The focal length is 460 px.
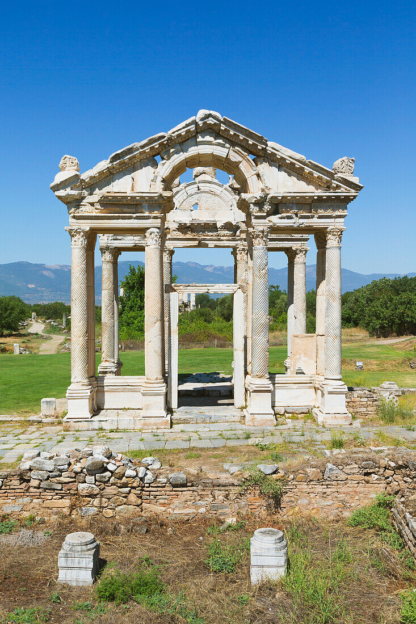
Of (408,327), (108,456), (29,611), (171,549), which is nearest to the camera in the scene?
(29,611)

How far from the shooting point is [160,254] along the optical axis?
523 inches

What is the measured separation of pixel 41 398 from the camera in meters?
16.9

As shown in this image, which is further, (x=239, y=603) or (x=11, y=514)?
(x=11, y=514)

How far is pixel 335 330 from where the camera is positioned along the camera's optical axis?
13.5 meters

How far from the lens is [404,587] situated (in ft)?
20.0

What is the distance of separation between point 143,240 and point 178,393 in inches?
239

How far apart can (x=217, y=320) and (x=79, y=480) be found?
38.0 m

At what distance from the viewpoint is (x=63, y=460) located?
8312 millimetres

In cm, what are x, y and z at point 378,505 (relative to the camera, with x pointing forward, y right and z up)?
(829, 304, -345)

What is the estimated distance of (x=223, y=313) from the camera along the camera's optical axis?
190 ft

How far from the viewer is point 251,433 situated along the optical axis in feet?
39.6

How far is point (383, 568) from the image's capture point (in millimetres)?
6504

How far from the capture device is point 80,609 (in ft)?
18.7

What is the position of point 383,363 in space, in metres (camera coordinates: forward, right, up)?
(26.33, 9.98, -2.91)

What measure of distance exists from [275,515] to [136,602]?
3.10m

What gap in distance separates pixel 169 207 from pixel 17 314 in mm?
45821

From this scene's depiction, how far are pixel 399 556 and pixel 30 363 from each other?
24.6 metres

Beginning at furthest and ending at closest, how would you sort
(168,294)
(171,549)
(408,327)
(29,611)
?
(408,327)
(168,294)
(171,549)
(29,611)

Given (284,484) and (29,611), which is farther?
(284,484)

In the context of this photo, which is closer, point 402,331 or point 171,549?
point 171,549

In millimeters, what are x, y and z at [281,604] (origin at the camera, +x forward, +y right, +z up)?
(5672, 894, -3580)

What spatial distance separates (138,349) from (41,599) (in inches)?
1228
